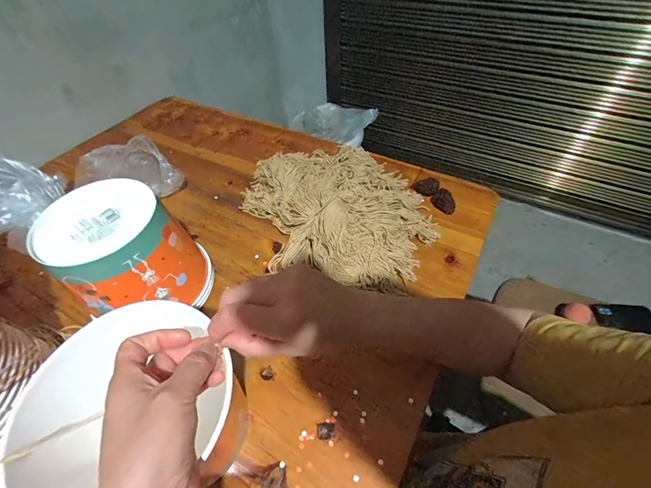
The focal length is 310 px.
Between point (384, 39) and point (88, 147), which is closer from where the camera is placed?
point (88, 147)

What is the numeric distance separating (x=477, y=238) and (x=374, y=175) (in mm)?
204

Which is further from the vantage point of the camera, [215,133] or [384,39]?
[384,39]

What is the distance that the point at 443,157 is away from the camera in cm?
146.0

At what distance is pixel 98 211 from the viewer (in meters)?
0.358

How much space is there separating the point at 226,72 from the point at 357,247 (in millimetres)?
1250

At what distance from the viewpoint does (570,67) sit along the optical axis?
0.207 meters

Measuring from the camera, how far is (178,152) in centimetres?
65.1

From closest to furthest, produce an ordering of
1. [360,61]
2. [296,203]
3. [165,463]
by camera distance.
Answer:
[165,463], [296,203], [360,61]

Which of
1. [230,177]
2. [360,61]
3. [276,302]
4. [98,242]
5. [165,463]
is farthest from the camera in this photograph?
[360,61]

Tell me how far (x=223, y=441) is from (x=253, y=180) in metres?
0.421

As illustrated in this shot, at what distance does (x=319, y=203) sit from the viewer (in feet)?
1.557

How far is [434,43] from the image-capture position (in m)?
0.996

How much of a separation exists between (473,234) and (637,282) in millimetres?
1041

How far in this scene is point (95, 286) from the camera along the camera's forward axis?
32.3 cm

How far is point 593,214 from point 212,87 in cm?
169.7

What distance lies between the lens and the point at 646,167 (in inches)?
12.16

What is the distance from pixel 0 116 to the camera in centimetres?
58.0

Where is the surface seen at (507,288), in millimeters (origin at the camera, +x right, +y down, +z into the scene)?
(447, 110, 758)

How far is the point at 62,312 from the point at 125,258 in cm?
21.5

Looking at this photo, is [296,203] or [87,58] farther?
[87,58]

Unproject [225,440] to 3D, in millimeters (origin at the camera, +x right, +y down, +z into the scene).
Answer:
(-108, 212, 333)

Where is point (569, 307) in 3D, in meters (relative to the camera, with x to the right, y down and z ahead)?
(0.533, 0.138, 0.674)
